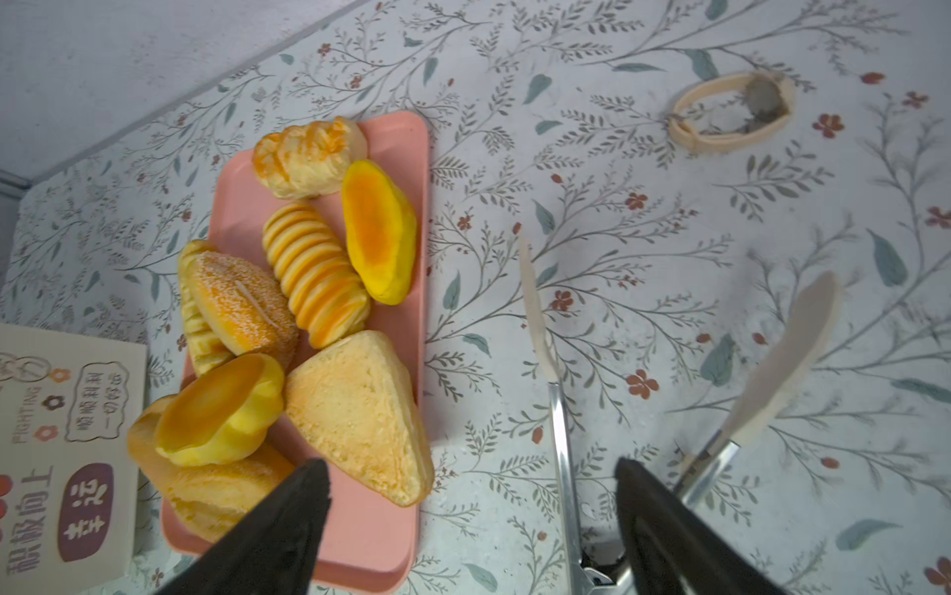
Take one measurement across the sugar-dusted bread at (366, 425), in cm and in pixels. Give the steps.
Physical size ≈ 12.4 cm
Opposite edges: (322, 351), (414, 504)
Apparent size = √((414 - 322)² + (504 - 351)²) = 179 px
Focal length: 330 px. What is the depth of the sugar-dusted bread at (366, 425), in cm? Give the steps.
Distance from the camera = focal length × physical size / apparent size = 330 × 12.4 / 179 = 22.9 cm
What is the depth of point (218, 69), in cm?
47.9
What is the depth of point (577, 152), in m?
0.276
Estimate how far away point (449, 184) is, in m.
0.307
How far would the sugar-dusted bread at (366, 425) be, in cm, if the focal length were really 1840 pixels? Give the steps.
Distance from the camera = focal length × physical size / apparent size = 1840 × 12.4 / 179 = 127.5 cm
